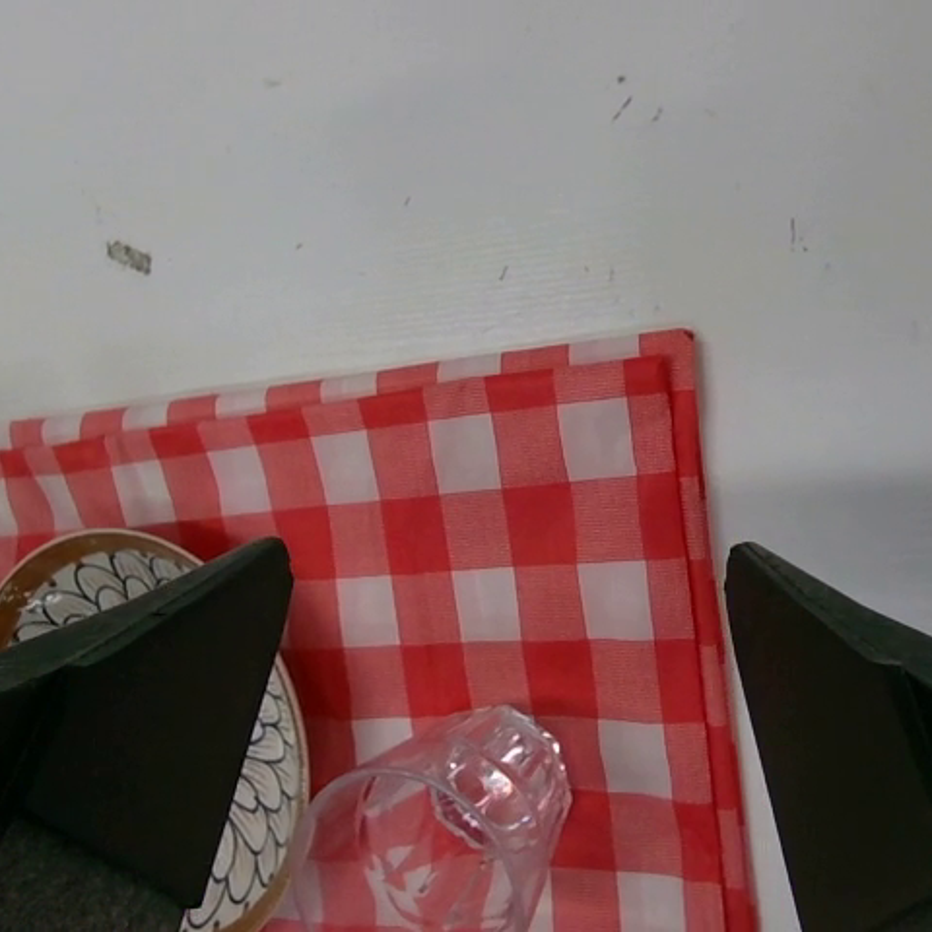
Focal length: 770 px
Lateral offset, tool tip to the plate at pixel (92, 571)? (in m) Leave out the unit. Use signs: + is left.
0.211

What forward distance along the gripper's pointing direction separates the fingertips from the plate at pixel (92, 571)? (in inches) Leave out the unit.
4.5

